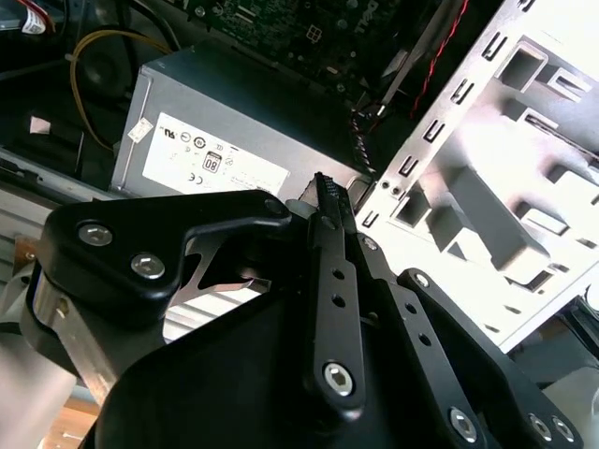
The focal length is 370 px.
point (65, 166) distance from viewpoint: 21.9 cm
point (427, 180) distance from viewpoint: 38.1 cm
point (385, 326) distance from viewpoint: 9.2 cm
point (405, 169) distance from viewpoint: 19.7 cm
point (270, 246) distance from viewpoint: 11.5 cm
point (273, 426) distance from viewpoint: 6.1 cm
